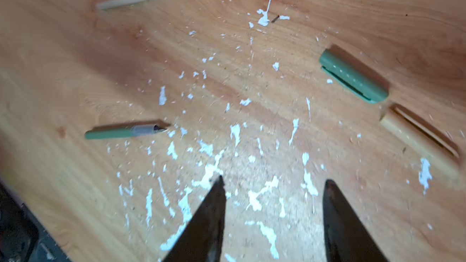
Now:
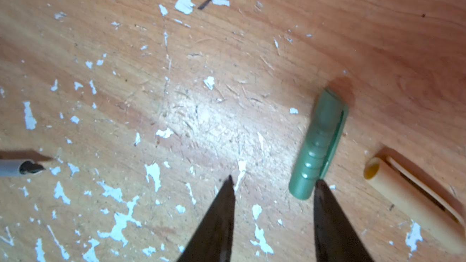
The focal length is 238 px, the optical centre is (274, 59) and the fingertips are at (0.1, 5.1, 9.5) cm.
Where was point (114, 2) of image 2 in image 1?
[223, 22]
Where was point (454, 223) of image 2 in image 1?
[453, 157]
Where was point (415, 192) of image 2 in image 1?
[418, 131]
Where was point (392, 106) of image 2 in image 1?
[394, 73]
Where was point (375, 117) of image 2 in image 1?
[384, 82]
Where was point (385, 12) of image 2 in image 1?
[382, 15]
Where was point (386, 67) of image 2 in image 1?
[387, 48]
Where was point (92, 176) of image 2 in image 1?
[194, 136]
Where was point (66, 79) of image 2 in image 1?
[189, 70]
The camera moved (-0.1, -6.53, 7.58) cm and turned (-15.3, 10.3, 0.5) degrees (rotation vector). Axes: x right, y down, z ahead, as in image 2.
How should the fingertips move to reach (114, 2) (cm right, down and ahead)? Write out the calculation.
Same point in image 1: (223, 22)
Lens distortion: small
Without the rotation = (223, 22) rotated by (15.3, -10.3, -0.5) degrees = (168, -52)
Disparity in x = 168 - 114 = 54 px
Pixels from centre = 168 - 274 = -106 px
Depth = (focal length * move right - pixels from centre * move ahead) / disparity = (238 * (-0.1) - (-106) * 7.58) / 54 = (-23.8 - (-803.48)) / 54 = 779.68 / 54 = 14.4 cm
Right of the camera ~ -9.7 cm
Down from the camera ~ -3.2 cm
Offset = (right, down, depth) - fingertips = (-9.7, -3.2, 14.4) - (0.1, 5.1, 9.5) = (-9.8, -8.3, 4.9) cm
Between the fingers? no
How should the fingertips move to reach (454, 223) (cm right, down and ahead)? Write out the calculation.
Same point in image 1: (453, 157)
Lens distortion: small
Without the rotation = (453, 157) rotated by (15.3, -10.3, -0.5) degrees = (385, 81)
Disparity in y = 81 - 223 = -142 px
Pixels from centre = 81 - 59 = 22 px
Depth = (focal length * move down - pixels from centre * move ahead) / disparity = (238 * (-6.53) - 22 * 7.58) / (-142) = (-1554.14 - 166.76) / (-142) = -1720.9 / (-142) = 12.1 cm
Right of the camera ~ 9.2 cm
Down from the camera ~ 7.8 cm
Offset = (right, down, depth) - fingertips = (9.2, 7.8, 12.1) - (0.1, 5.1, 9.5) = (9.1, 2.7, 2.6) cm
Between the fingers? no
